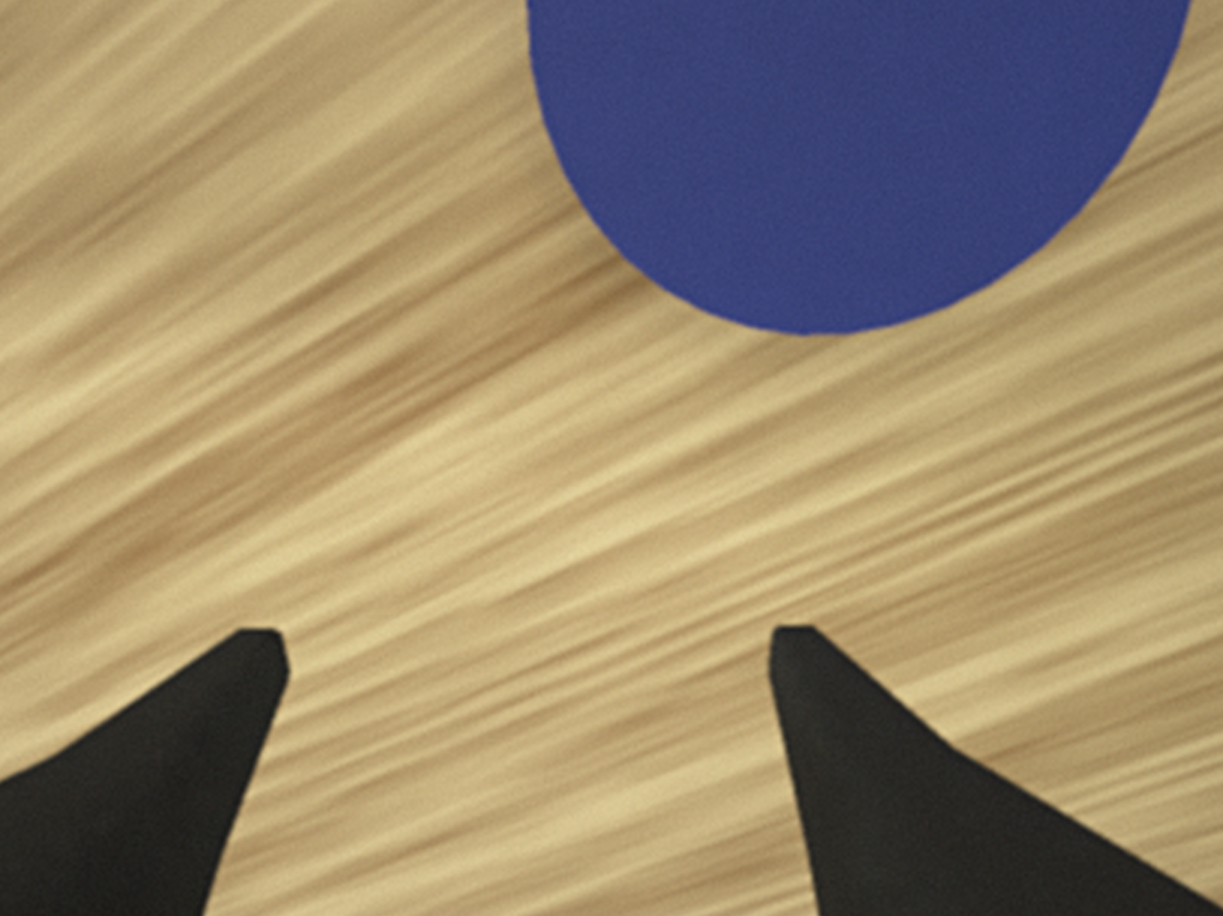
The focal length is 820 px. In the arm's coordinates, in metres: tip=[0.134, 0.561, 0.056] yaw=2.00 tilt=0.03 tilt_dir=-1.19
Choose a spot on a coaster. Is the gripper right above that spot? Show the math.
Coaster: at (848, 76)
Spot straight below the gripper: (557, 462)
Gap right in the picture ≈ 0.049 m
Gap up in the picture ≈ 0.074 m
Picture right, in the arm's axes = (cos(yaw), sin(yaw)) = (cos(2.00), sin(2.00)) = (-0.416, 0.909)
Picture up, in the arm's axes = (-sin(yaw), cos(yaw)) = (-0.909, -0.416)
Move = gap right × picture right + gap up × picture up = 0.049 × (-0.416, 0.909) + 0.074 × (-0.909, -0.416) = (-0.088, 0.014) m
New position = tip + move = (0.134, 0.561) + (-0.088, 0.014) = (0.046, 0.575) m
Distance to move = √((-0.088)² + 0.014²) = 0.089 m
Lined up (within 0.02 m)? 0.089 ≥ 0.02, so no
